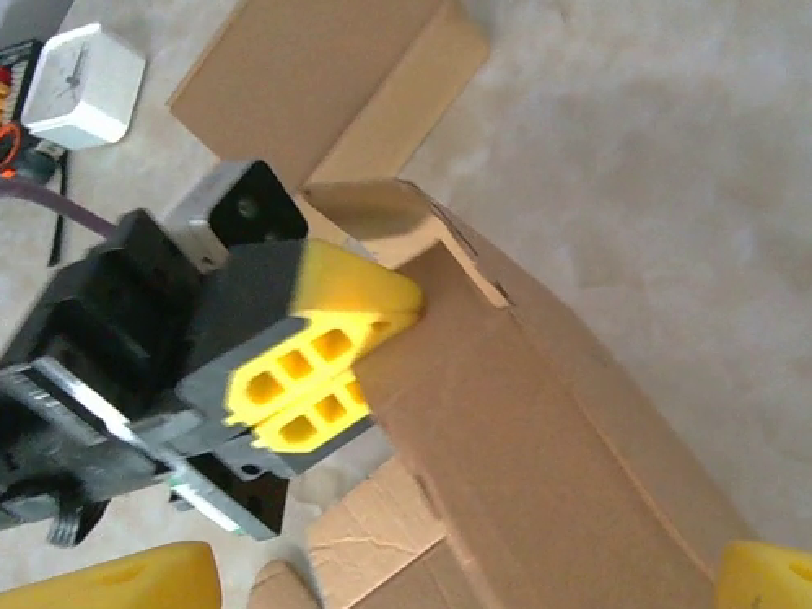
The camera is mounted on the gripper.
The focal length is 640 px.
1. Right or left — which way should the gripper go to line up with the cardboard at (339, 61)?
left
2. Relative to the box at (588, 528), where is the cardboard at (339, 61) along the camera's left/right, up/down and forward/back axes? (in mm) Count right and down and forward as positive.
[-100, -199, 217]
